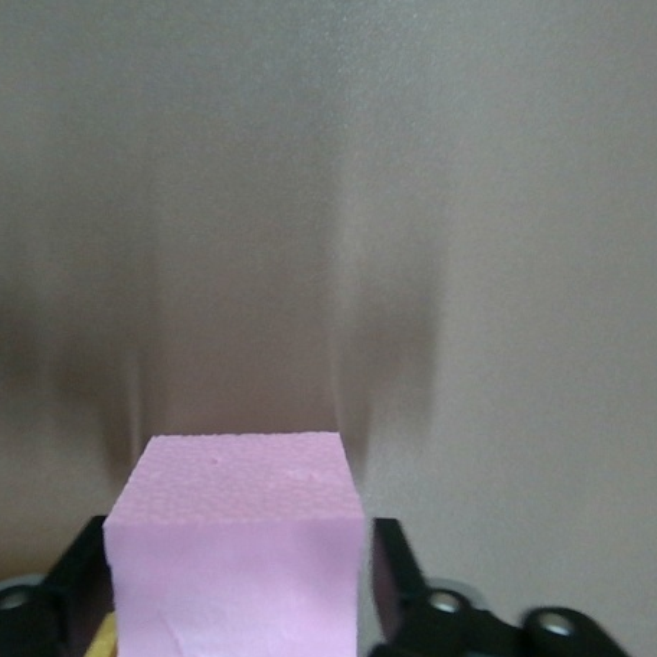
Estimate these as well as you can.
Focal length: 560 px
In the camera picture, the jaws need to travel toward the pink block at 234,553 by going up.
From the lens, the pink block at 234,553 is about 118 mm away.
